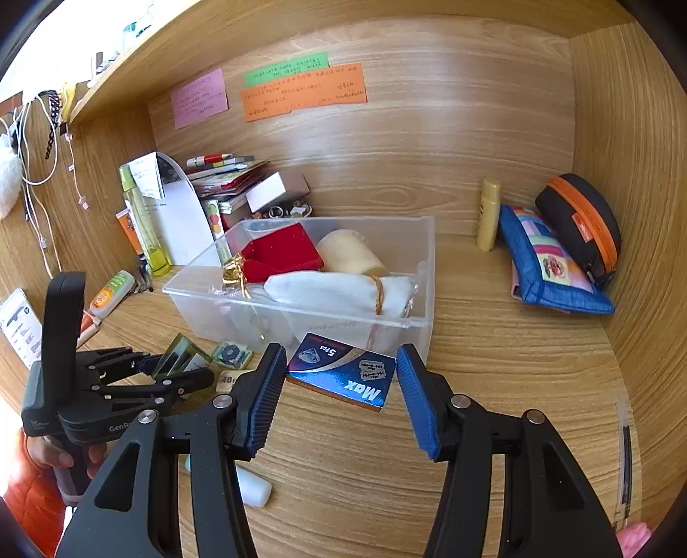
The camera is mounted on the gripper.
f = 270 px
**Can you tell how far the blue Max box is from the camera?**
4.5 inches

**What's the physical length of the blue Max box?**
1.8 inches

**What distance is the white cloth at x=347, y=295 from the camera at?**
7.2 inches

